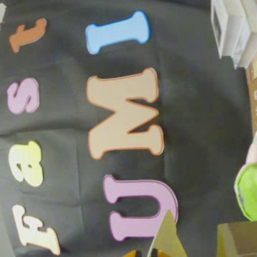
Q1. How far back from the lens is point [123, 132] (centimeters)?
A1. Estimated at 100.3 centimeters.

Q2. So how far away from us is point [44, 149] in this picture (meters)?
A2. The depth is 1.137 meters.

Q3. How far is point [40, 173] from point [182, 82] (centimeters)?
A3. Around 85.3 centimeters.

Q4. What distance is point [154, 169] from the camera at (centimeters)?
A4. Point [154, 169] sits about 96.2 centimeters away.

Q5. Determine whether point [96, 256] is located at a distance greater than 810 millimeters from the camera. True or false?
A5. true

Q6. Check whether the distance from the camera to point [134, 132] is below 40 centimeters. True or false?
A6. false

